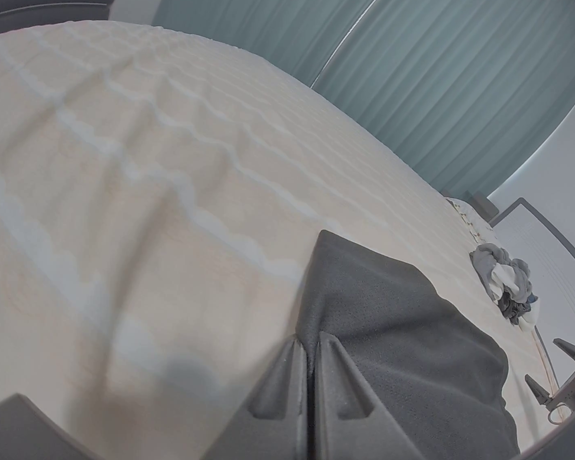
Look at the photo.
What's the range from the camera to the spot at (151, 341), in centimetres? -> 7 centimetres
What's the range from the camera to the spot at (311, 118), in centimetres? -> 46 centimetres
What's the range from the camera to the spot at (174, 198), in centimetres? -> 12 centimetres
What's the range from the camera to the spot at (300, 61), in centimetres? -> 126 centimetres
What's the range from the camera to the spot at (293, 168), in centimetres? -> 24 centimetres
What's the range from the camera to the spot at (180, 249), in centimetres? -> 10 centimetres
